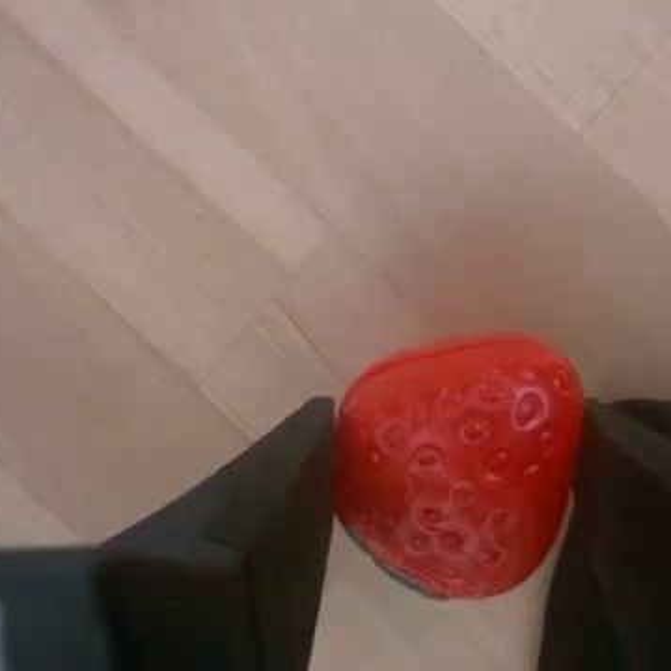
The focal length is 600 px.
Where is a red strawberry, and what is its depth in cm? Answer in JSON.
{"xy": [461, 416], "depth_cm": 9.3}
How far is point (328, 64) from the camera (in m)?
0.128
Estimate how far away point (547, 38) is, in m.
0.123
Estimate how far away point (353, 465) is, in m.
0.097
